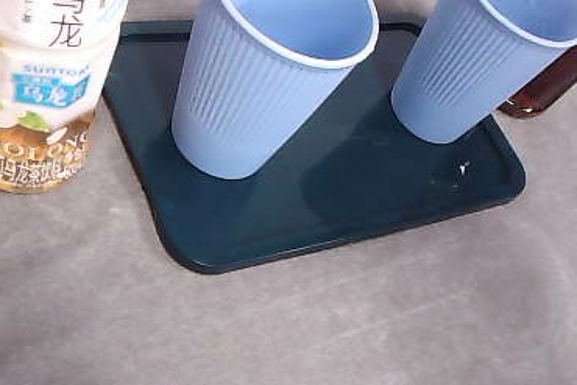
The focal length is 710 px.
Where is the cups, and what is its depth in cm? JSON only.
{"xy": [272, 49], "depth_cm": 29.4}
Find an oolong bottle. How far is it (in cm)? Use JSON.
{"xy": [36, 27], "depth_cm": 24.9}
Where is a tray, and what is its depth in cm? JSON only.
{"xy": [356, 180], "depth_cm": 43.0}
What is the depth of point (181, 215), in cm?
36.4
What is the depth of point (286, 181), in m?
0.41
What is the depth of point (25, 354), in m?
0.30
